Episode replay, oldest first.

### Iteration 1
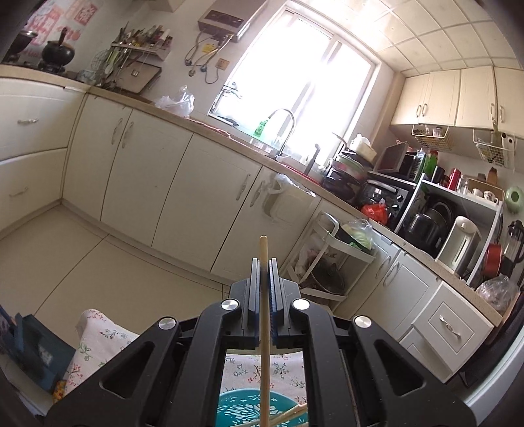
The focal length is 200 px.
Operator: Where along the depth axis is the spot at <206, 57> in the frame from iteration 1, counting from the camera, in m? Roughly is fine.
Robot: 1.15
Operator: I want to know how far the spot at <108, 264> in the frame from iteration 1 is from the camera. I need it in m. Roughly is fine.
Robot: 0.80

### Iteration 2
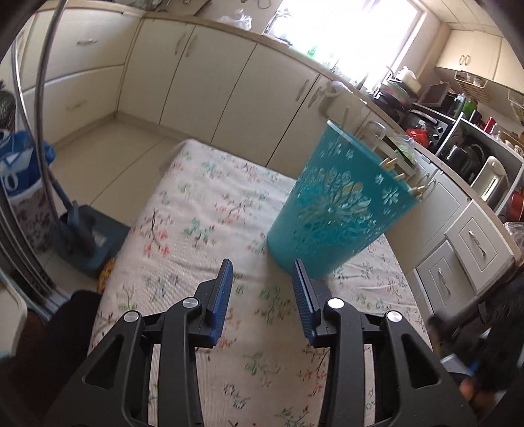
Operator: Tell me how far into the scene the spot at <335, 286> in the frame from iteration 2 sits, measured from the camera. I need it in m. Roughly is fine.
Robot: 0.25
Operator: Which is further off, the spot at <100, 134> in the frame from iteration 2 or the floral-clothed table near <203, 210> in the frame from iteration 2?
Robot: spot at <100, 134> in the frame from iteration 2
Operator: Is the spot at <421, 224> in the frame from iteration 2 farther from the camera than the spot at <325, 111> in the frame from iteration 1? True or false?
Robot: False
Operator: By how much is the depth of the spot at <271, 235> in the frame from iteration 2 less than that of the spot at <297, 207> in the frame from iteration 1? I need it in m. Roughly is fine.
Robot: 0.67
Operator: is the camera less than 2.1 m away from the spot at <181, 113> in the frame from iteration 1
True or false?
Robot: True
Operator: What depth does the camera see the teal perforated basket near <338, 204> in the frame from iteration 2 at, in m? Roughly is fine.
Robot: 0.17
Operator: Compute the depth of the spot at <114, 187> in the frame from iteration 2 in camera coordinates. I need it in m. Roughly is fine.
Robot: 0.71
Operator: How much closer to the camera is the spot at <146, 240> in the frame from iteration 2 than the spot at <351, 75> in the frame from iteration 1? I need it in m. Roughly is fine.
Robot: 1.25
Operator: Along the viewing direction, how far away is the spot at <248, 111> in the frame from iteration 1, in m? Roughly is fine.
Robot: 1.41
